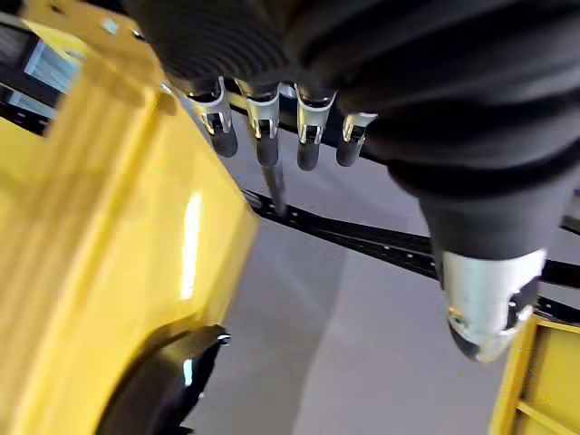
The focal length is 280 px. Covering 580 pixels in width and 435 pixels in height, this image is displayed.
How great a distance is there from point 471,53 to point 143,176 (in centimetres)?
18.8

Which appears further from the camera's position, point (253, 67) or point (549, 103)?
point (253, 67)

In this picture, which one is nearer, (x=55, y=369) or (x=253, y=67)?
(x=253, y=67)

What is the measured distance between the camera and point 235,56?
71 mm

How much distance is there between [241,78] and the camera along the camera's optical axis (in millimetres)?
78

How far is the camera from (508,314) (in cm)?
10.7

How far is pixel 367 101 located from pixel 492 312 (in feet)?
0.308

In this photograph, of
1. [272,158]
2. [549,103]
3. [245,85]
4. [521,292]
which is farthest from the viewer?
[272,158]

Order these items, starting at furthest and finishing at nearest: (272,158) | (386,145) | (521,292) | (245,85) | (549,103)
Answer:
(272,158)
(245,85)
(521,292)
(386,145)
(549,103)

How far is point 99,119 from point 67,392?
0.167 m

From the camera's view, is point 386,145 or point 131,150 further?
point 131,150

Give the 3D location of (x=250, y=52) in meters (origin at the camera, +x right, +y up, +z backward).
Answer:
(-0.011, 0.044, -0.069)

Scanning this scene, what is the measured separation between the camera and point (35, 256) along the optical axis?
0.498 feet

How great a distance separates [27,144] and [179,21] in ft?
0.723

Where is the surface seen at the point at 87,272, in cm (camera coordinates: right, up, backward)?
(-12.1, -2.2, -16.5)

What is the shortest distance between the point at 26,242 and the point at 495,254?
0.698ft

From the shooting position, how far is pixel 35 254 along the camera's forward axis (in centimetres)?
15.2

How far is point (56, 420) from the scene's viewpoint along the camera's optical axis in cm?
16.9

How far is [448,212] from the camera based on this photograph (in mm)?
72

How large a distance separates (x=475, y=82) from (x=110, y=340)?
244 millimetres

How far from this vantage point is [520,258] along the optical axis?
8.3 centimetres

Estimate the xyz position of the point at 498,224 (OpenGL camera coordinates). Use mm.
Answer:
(48, 2, -67)

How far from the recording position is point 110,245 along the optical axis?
170 millimetres
